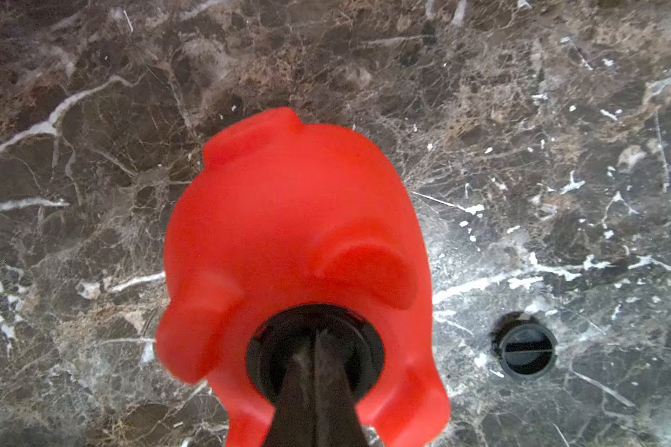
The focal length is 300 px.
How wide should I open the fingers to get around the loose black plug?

Roughly 1.4 in

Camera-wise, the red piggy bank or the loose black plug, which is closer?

The red piggy bank

